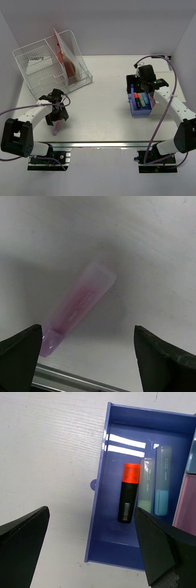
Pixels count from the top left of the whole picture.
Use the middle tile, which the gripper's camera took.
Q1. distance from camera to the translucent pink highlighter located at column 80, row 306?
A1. 15.4 centimeters

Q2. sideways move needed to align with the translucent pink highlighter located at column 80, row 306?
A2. 0.5 centimeters to the left

